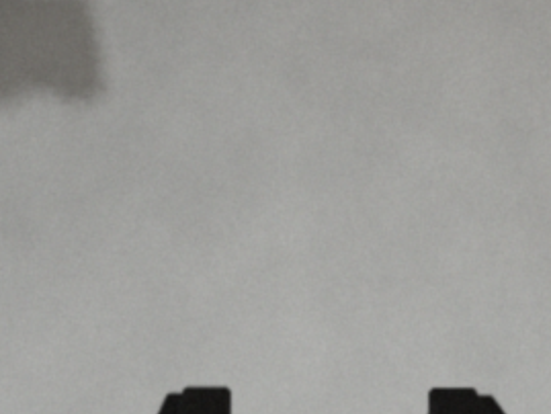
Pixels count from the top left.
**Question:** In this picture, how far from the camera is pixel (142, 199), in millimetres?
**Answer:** 439 millimetres.

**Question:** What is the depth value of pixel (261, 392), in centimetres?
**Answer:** 41.8 centimetres.

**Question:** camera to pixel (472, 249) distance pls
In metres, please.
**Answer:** 0.440 metres.

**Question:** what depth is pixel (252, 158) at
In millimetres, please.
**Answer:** 447 millimetres.

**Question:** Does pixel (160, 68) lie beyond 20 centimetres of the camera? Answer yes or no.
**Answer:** Yes.

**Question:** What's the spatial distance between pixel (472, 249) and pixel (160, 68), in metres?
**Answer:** 0.177 metres.

